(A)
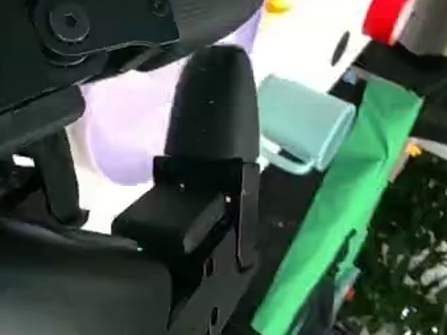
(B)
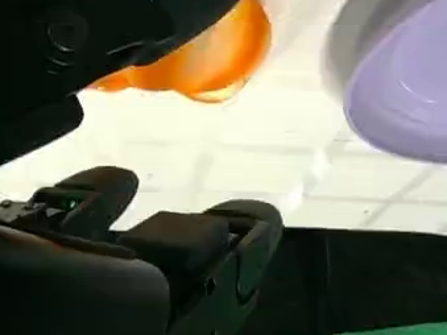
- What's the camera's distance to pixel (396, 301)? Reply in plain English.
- Its depth is about 83.1 centimetres.
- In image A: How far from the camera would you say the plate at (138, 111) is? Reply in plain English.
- I'd estimate 36.5 centimetres.
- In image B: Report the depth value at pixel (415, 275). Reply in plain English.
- 84.2 centimetres or so.
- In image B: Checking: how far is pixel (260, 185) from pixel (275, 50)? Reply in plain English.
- The distance is about 18.1 centimetres.
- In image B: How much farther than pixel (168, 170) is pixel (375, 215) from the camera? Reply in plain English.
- Roughly 10.4 centimetres farther from the camera.
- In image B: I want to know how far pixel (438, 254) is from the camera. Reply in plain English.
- 85.3 centimetres, roughly.
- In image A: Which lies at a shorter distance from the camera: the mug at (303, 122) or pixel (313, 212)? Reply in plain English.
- Should be the mug at (303, 122).
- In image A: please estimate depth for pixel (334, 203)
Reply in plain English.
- Roughly 107.1 centimetres.
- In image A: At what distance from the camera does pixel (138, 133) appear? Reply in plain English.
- 37.4 centimetres from the camera.
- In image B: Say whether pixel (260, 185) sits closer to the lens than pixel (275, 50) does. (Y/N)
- N
